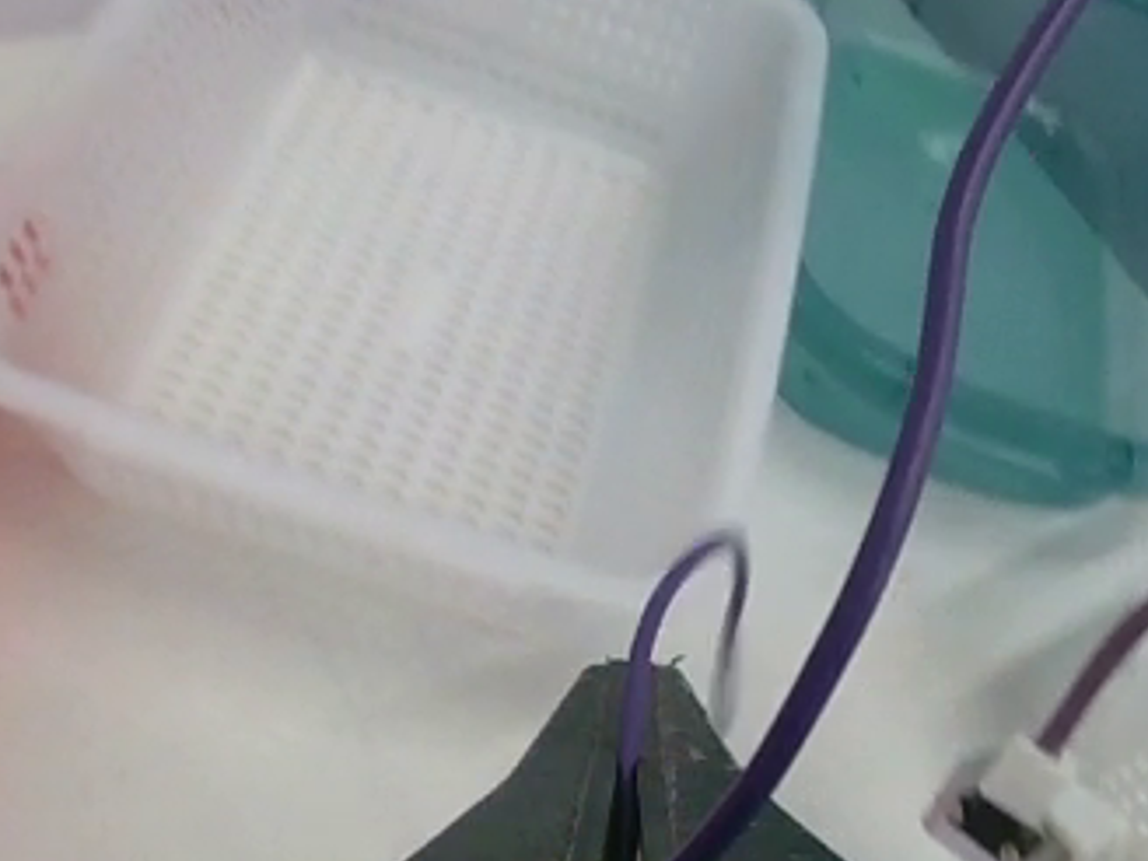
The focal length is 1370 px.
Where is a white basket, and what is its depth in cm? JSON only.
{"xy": [383, 253], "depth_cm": 60.5}
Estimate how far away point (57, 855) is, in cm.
44.5
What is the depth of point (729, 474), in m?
0.476
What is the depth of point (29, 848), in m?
0.443
